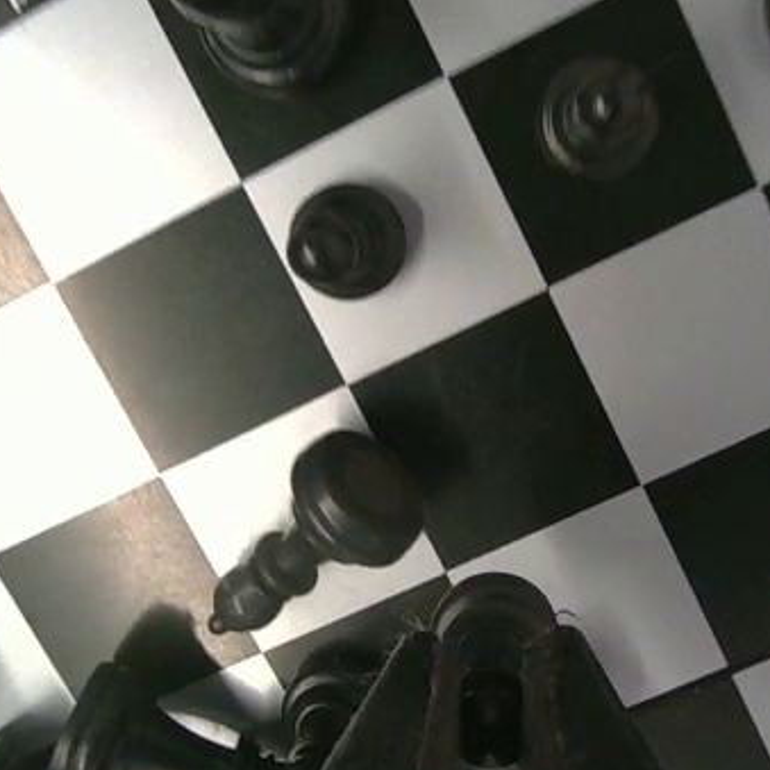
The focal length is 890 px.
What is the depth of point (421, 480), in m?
0.129
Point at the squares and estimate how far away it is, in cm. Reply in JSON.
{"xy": [727, 337], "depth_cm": 12.4}
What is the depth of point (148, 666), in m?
0.137
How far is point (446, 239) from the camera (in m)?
0.123
